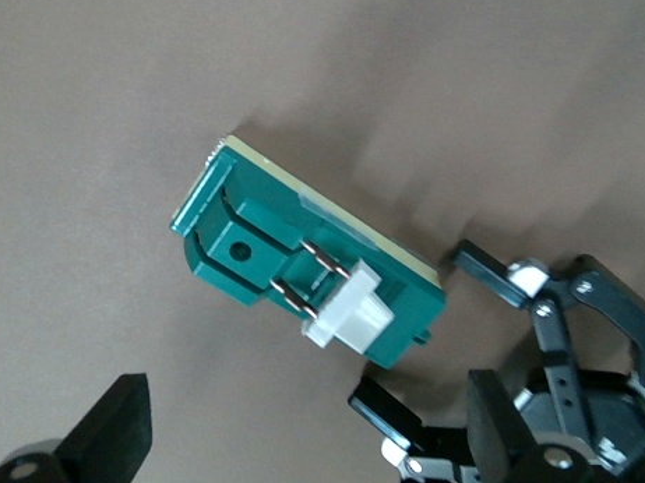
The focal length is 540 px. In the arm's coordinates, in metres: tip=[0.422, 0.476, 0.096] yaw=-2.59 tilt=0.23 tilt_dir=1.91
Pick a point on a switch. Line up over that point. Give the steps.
Switch: at (300, 267)
Where the gripper would land: (325, 275)
Offset right in the image ≈ -0.010 m
Offset up in the image ≈ 0.003 m
Image right, in the arm's axes = (cos(yaw), sin(yaw)) = (cos(-2.59), sin(-2.59)) = (-0.852, -0.524)
Image up, in the arm's axes = (-sin(yaw), cos(yaw)) = (0.524, -0.852)
Move = offset right * image right + offset up * image up = -0.010 * (-0.852, -0.524) + 0.003 * (0.524, -0.852) = (0.010, 0.003) m
Target = tip + move = (0.422, 0.476) + (0.010, 0.003) = (0.432, 0.479) m
Distance to move = sqrt(0.010^2 + 0.003^2) = 0.010 m
Lined up before moving (within 0.02 m)? 0.010 < 0.02, so yes
